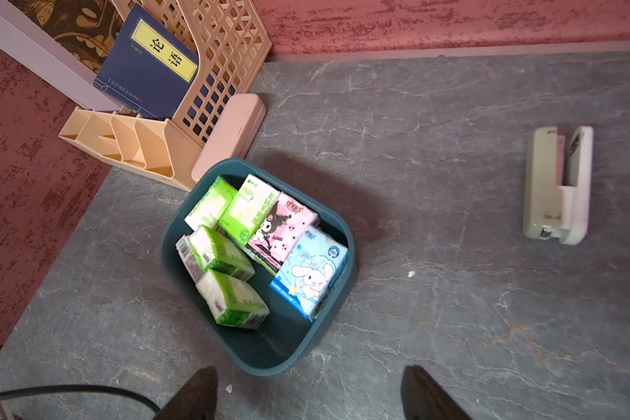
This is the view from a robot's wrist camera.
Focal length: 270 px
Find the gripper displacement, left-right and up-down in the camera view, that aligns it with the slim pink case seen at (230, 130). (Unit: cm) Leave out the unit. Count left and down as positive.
(12.5, -3.2)

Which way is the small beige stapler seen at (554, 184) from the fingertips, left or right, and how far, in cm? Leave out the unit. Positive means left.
-21.5

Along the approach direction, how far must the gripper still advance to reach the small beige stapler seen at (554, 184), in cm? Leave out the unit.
16.3

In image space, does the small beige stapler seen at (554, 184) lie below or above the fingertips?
Above.

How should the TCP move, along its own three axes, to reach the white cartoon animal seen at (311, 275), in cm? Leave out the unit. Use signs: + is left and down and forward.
(-0.3, 6.1, 14.8)

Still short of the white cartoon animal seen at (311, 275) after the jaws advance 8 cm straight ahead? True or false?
True.

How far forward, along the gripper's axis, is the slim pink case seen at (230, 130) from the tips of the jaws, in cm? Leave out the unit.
38.9

